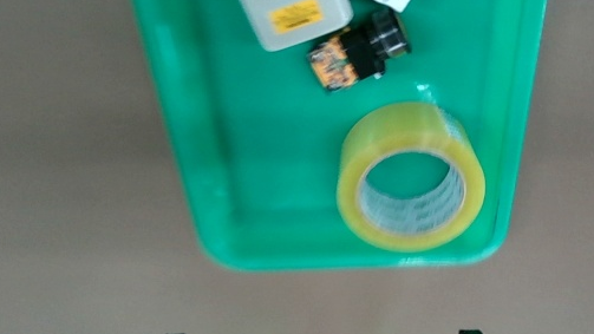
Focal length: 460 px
Input: Is the tape too wide to fit between gripper fingers that open to 5 centimeters?
Output: Yes
Input: The green tray seen at [258, 132] remains still. In the picture, must the tape travel down or up to get to it?
Output: Up
Input: On the image's horizontal axis, does the green tray seen at [258, 132] fall left or right of the tape?
Output: Left
